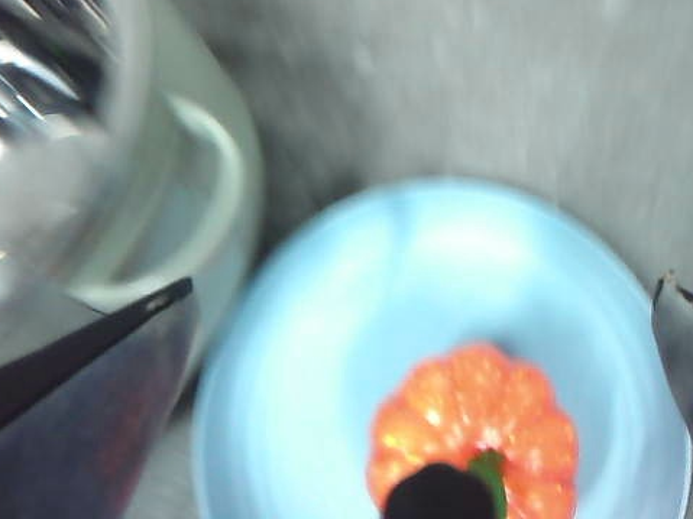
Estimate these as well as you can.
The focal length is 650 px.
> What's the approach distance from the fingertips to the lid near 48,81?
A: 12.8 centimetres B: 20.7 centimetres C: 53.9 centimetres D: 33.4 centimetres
B
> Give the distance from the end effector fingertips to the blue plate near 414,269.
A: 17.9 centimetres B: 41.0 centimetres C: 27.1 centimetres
A
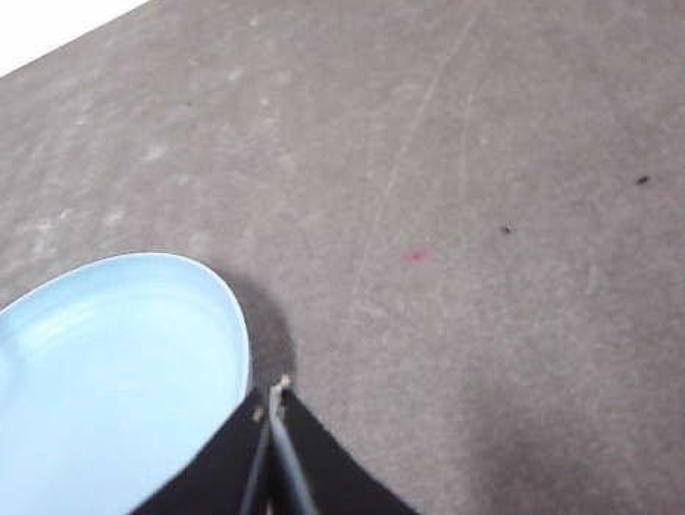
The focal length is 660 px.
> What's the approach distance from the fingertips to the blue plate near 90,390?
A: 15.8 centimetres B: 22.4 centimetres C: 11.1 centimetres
A
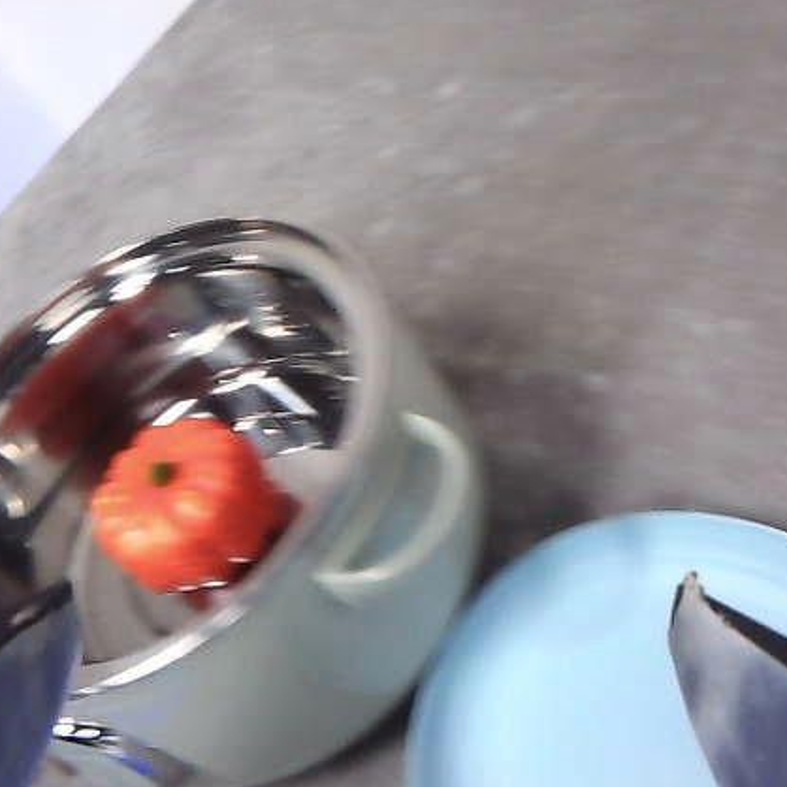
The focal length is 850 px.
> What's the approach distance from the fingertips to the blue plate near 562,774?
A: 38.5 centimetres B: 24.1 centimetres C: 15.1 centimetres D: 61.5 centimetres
C
